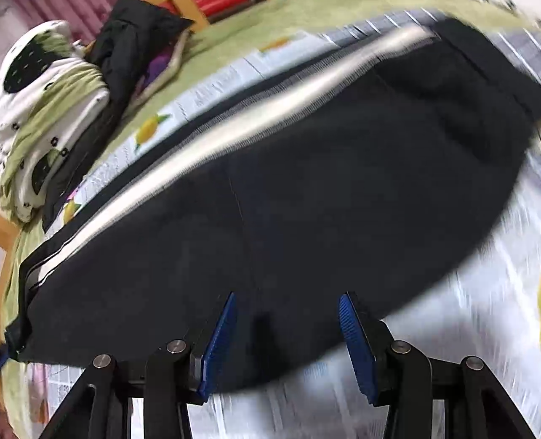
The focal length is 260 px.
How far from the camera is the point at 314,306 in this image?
144 mm

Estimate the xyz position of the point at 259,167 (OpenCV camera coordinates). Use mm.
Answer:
(-10, -44, 215)

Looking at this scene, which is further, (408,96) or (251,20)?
(251,20)

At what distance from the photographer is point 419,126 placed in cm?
16.4

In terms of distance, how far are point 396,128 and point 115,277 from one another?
0.297 m

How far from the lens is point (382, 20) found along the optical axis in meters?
0.321

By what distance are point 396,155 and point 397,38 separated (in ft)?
0.446

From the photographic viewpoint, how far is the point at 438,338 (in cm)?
10.9

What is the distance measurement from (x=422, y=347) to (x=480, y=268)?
5.9cm

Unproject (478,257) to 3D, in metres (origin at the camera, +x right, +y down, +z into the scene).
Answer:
(0.125, 0.022, 0.118)

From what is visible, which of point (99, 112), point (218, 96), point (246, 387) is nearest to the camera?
point (246, 387)

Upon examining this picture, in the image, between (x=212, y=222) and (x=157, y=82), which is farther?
(x=157, y=82)

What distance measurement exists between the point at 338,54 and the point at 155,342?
327mm

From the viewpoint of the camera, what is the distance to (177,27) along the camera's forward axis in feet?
1.755

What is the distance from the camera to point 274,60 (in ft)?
1.059

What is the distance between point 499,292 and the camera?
0.102 m

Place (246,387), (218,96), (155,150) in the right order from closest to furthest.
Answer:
(246,387) < (155,150) < (218,96)

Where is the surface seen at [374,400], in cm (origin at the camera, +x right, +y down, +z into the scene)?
(2.9, 5.2, 5.7)

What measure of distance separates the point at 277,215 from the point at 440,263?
0.112 meters

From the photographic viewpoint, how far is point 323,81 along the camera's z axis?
22.9 centimetres

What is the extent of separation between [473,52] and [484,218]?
5.79 inches

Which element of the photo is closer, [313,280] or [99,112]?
[313,280]

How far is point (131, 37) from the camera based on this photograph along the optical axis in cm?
44.1
